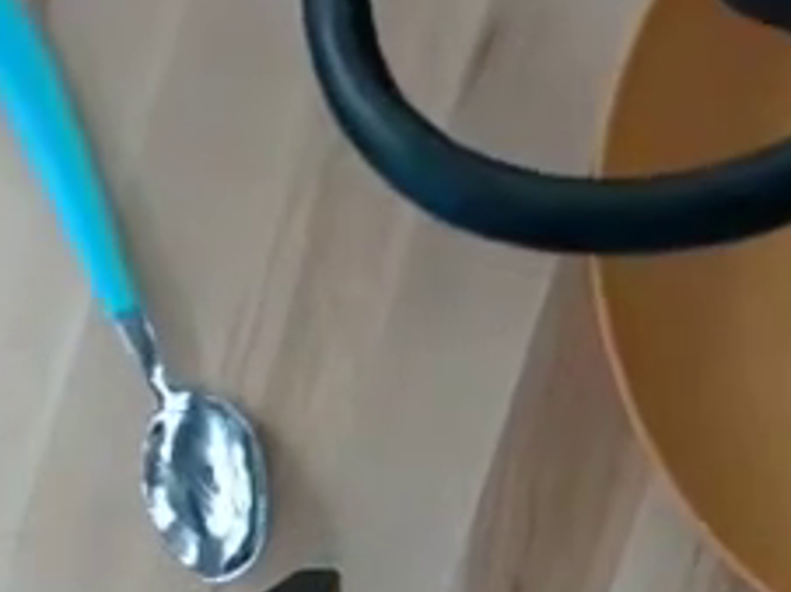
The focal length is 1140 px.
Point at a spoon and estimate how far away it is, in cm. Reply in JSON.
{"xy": [197, 453], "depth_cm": 33.9}
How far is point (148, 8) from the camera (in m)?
0.35
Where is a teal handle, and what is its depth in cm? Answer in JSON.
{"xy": [12, 43], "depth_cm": 34.6}
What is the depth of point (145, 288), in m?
0.35
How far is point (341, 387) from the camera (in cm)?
33.7
